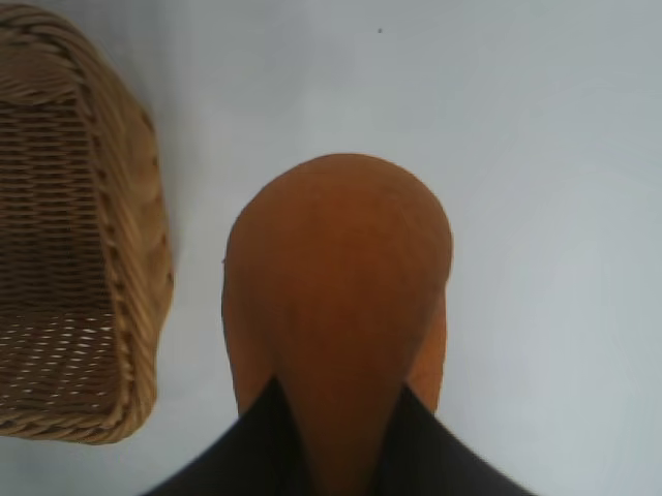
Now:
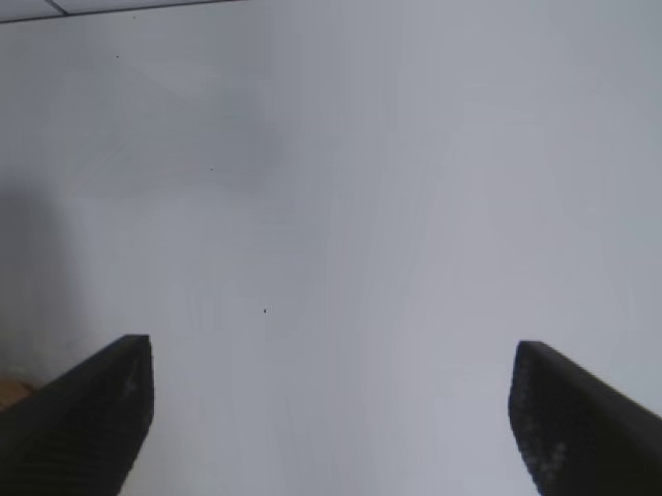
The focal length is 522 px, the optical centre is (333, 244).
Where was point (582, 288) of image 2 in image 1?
out of view
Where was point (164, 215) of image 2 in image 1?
out of view
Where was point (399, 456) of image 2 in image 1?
[538, 233]
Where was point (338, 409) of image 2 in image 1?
[477, 170]
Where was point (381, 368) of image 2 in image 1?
[536, 129]
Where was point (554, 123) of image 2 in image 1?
out of view
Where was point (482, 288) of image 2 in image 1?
out of view
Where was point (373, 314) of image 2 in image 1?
[540, 61]
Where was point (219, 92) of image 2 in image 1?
out of view
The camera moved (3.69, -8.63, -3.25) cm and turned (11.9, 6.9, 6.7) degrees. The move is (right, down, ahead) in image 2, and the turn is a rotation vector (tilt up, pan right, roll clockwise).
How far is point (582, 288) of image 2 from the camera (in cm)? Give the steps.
Same point in image 1: out of view, so can't triangulate
Depth by eye ≈ 32.0 cm
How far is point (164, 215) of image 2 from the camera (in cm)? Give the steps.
Same point in image 1: out of view, so can't triangulate
Depth by eye ≈ 30.5 cm
